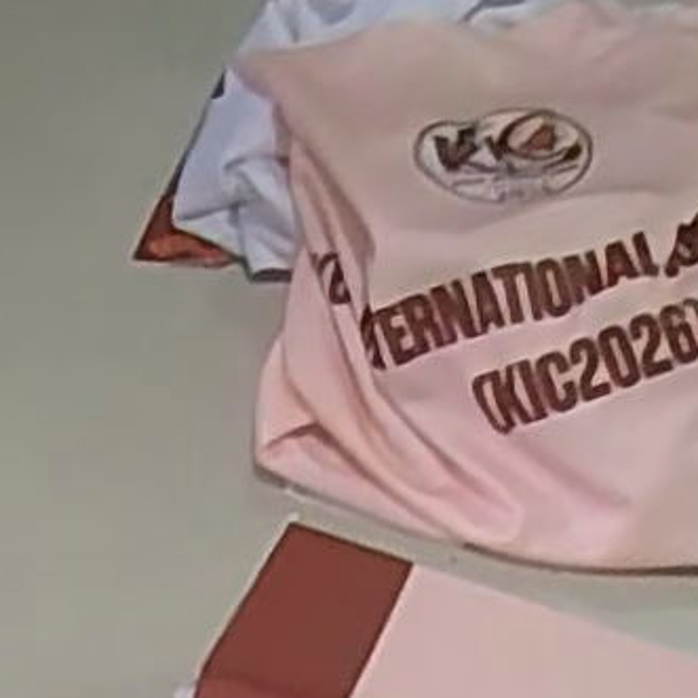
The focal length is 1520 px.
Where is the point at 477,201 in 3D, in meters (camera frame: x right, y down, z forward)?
(0.050, -0.057, 0.591)

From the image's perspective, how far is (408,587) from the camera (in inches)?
21.81

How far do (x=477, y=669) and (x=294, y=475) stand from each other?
0.11 meters

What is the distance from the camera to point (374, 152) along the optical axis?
2.041 ft

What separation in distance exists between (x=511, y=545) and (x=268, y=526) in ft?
0.32

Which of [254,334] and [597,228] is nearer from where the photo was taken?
[597,228]

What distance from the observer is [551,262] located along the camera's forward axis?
55.8 cm

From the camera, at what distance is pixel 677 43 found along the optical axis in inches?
28.13

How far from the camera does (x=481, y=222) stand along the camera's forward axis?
1.889 feet

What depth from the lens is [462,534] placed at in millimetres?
559

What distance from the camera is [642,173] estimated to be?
59.0 cm

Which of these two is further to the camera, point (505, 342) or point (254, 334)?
point (254, 334)

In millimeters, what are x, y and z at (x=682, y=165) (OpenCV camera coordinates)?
(131, -72, 598)

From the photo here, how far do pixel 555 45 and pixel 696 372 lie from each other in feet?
0.74

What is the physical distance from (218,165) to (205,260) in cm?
4.2

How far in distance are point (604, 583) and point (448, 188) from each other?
0.17 m

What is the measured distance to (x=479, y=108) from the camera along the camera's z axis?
0.68 metres

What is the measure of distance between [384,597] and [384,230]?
135 mm

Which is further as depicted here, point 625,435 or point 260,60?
point 260,60

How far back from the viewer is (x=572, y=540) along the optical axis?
542 mm

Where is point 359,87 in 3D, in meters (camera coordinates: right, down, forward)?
(0.005, -0.114, 0.678)
